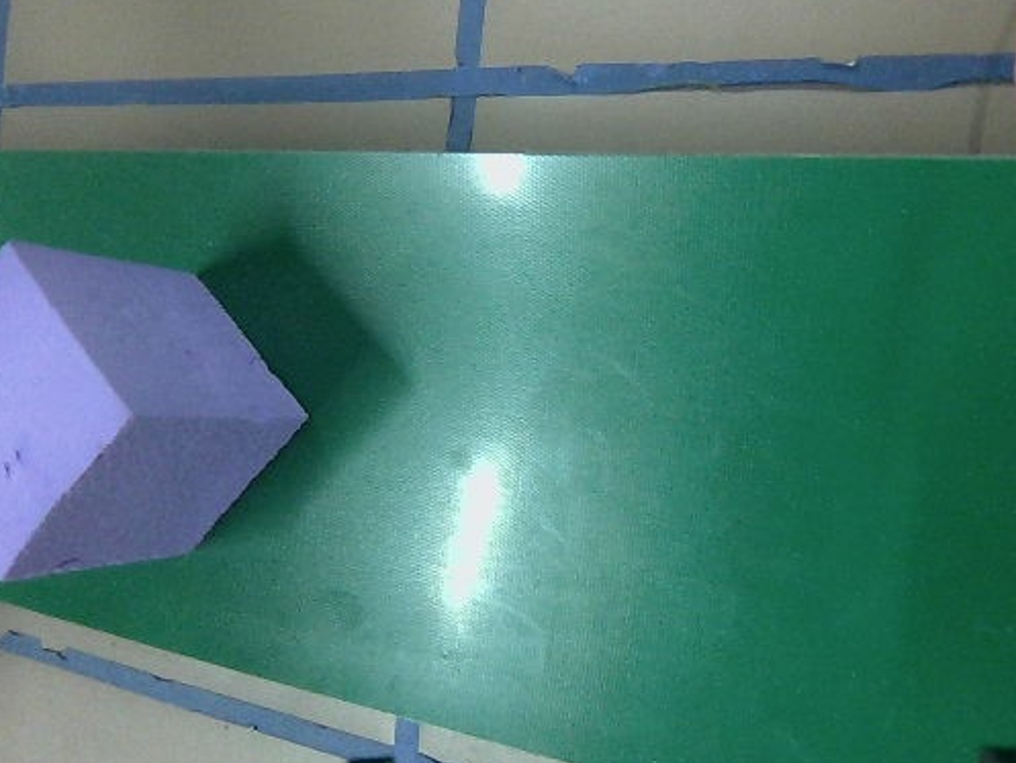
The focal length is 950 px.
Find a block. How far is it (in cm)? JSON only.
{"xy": [119, 412], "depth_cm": 21.4}
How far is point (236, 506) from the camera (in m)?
0.274
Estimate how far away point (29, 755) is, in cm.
42.0
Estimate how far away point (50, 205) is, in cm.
30.4
